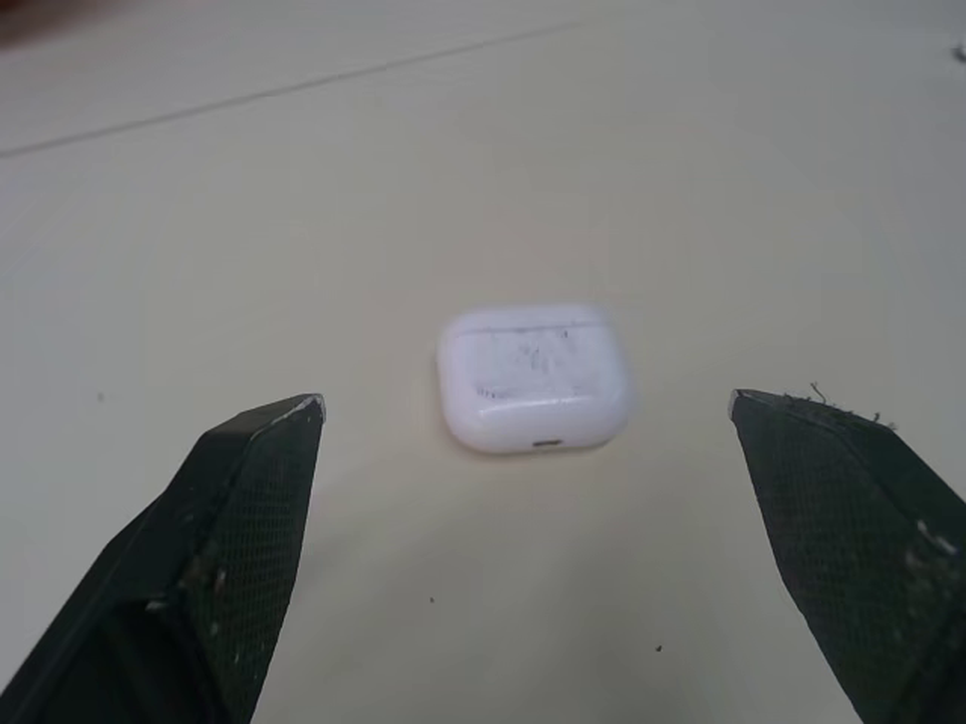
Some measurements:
Width-wise, the case comes in at 5.0cm.
